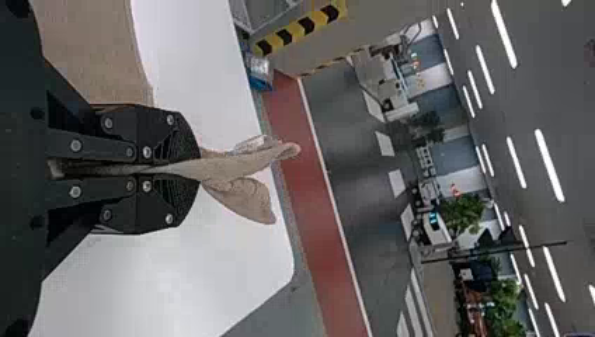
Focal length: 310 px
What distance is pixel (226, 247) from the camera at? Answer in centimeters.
41.5 cm.
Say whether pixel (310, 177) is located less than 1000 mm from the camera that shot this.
Nope.
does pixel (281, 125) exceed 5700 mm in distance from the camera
Nope.
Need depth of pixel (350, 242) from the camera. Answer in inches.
134.5 in.
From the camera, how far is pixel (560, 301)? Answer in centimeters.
720.0 cm.
